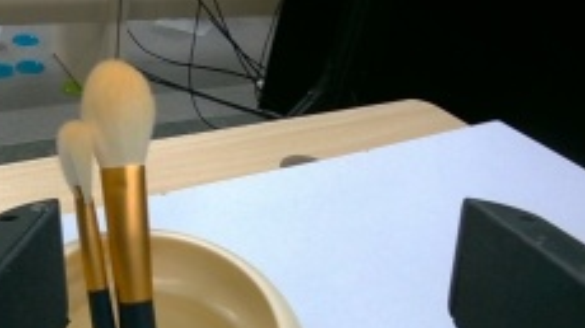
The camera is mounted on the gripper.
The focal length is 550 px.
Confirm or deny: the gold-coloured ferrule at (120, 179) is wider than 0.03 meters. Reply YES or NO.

NO.

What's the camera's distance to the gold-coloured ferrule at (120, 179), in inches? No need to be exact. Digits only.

7

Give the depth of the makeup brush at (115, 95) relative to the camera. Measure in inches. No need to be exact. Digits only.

7

